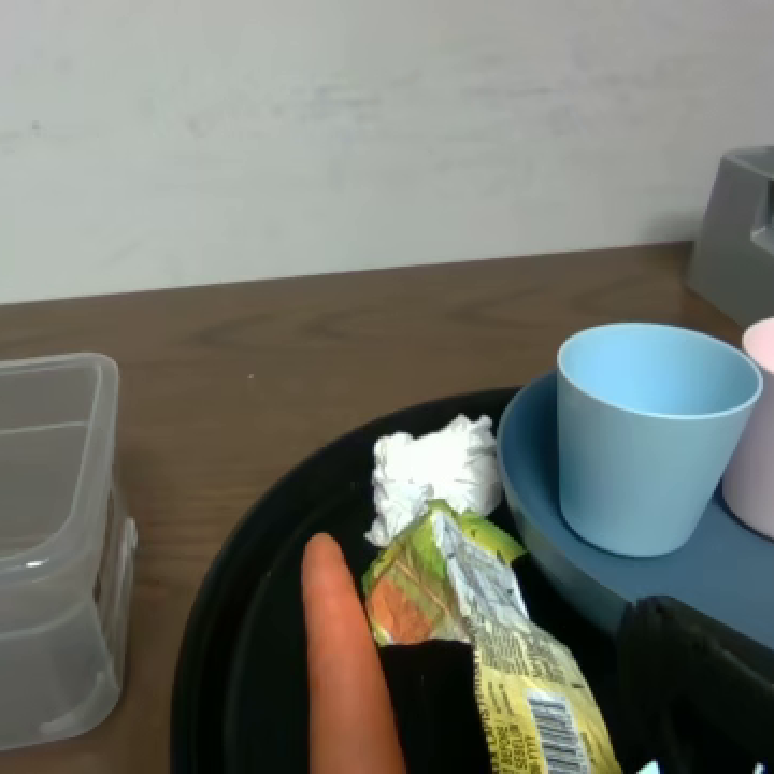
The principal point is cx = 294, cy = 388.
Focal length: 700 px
From the gripper's fingertips, what is the position of the orange carrot, in cm? Axes: x right, y down, z forward. -> (1.8, 7.6, 13.0)
